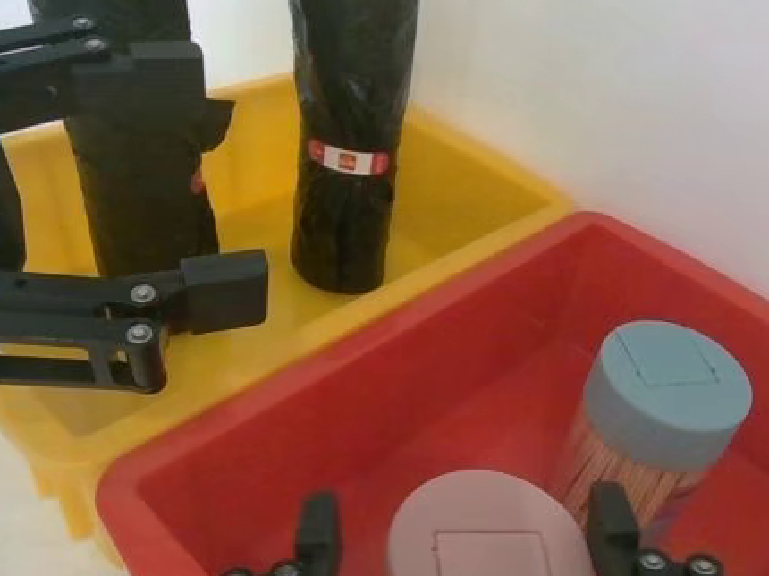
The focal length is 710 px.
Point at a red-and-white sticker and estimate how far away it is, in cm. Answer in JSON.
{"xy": [349, 161], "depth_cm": 29.9}
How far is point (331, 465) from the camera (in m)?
0.25
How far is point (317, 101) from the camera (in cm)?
28.3
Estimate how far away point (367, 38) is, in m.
0.26
